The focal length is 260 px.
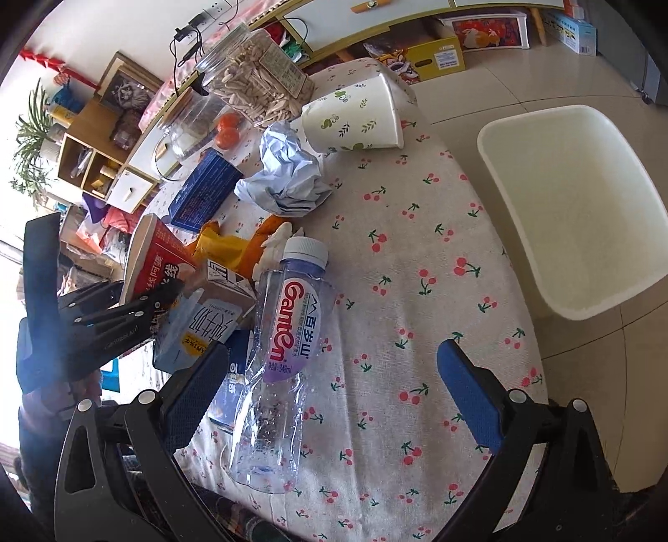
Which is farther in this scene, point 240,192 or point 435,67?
point 435,67

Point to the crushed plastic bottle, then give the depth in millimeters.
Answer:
(284, 359), 138 millimeters

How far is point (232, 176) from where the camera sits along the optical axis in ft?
0.986

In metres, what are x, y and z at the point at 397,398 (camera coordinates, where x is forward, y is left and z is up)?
(0.150, -0.041, -0.082)

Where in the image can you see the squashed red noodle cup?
(161,261)

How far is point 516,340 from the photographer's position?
5.00 inches

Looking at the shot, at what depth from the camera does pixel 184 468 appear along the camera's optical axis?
230 millimetres

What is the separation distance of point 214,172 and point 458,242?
0.911ft

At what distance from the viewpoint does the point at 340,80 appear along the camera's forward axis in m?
0.278

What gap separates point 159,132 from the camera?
2.462 ft

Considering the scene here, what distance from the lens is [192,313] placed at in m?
0.168

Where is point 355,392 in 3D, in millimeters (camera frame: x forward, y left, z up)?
(163, -14, -83)

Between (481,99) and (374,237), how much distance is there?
2.187ft

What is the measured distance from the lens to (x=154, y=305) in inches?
6.22

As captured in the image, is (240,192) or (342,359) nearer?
(342,359)

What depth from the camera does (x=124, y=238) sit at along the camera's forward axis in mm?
1482

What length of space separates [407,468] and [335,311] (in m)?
0.128

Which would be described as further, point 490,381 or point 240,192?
point 240,192

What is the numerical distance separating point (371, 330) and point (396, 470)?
103 mm
